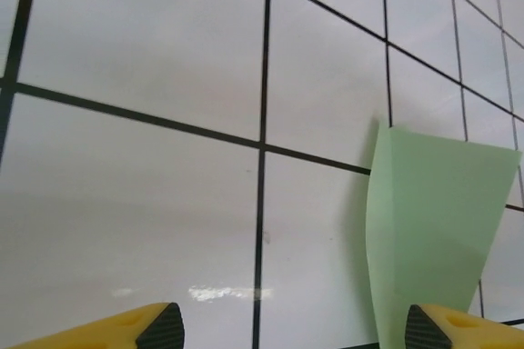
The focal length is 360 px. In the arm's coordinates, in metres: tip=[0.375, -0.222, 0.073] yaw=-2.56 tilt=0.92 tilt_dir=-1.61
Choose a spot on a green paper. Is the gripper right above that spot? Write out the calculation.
Green paper: pixel (425, 242)
Where the gripper would land: (195, 304)
Offset right in the image: about 0.155 m
Offset up in the image: about 0.034 m
Image right, in the arm's axes = (cos(yaw), sin(yaw)) = (cos(-2.56), sin(-2.56)) = (-0.836, -0.549)
Image up, in the arm's axes = (-sin(yaw), cos(yaw)) = (0.549, -0.836)
Move = offset right * image right + offset up * image up = 0.155 * (-0.836, -0.549) + 0.034 * (0.549, -0.836) = (-0.111, -0.114) m
Target = tip + move = (0.375, -0.222) + (-0.111, -0.114) = (0.264, -0.336) m
Distance to move = sqrt((-0.111)^2 + (-0.114)^2) = 0.159 m
Lined up (within 0.02 m)? 0.159 >= 0.02, so no
